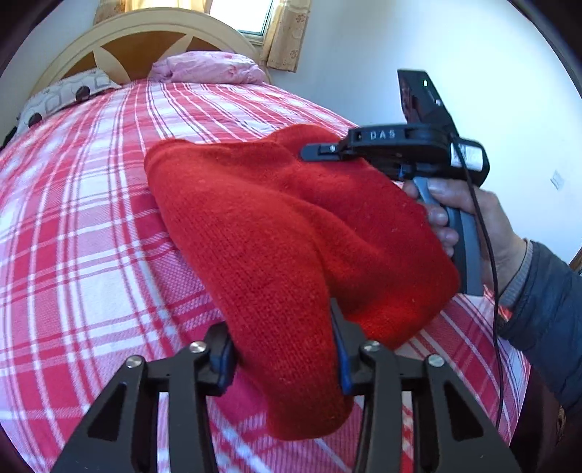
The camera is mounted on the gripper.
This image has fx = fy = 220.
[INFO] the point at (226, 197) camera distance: 119mm.
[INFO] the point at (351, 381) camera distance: 66mm.
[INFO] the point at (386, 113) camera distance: 1339mm.
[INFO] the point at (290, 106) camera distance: 657mm.
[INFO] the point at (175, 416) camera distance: 43mm.
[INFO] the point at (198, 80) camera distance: 765mm.
